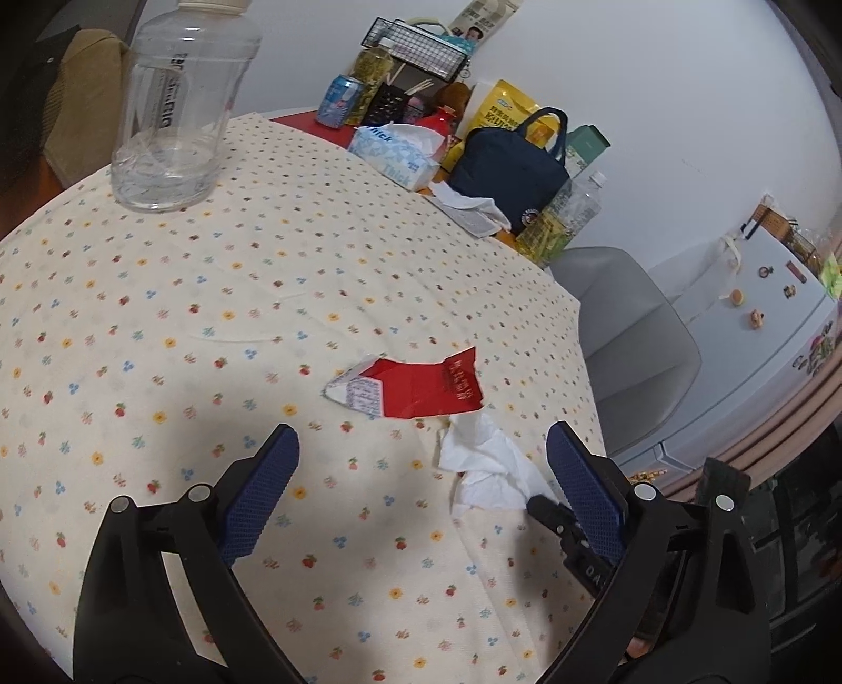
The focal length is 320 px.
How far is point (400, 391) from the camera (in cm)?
23.1
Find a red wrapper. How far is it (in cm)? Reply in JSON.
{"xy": [416, 387], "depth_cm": 23.4}
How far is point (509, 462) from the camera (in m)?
0.235
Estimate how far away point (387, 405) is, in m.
0.221
